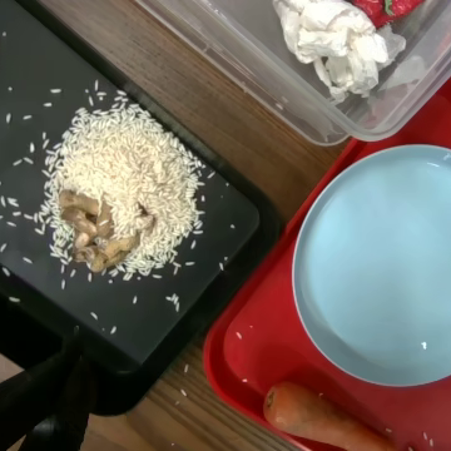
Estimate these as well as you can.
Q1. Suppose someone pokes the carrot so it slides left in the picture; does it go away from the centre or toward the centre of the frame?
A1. toward the centre

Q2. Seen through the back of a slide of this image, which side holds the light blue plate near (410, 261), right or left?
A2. left

